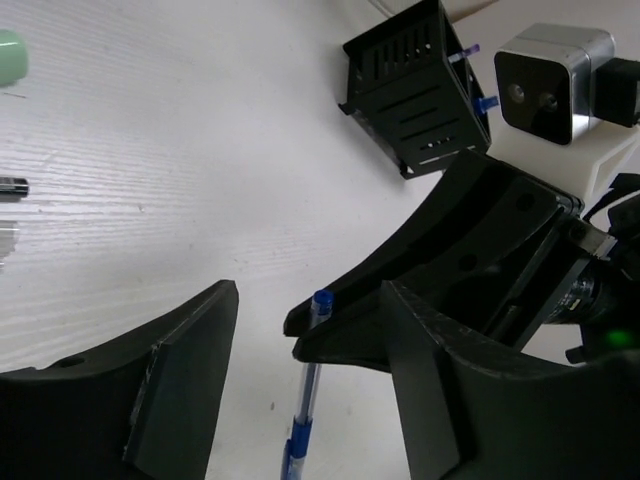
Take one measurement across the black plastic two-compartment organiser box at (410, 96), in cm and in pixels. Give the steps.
Real size ≈ 15.2 cm
Edge pixels: (359, 121), (470, 68)
Size in pixels = √((470 - 359)² + (121 - 68)²) = 123 px
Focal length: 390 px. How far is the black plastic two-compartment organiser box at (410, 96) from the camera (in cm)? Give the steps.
Depth = focal length · real size / size in pixels = 390 · 15.2 / 123 = 48.2 cm
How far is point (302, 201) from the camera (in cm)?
37.8
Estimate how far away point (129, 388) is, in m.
0.069
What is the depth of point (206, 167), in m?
0.288
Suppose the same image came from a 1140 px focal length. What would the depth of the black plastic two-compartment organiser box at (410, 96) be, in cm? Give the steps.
Depth = focal length · real size / size in pixels = 1140 · 15.2 / 123 = 140.9 cm
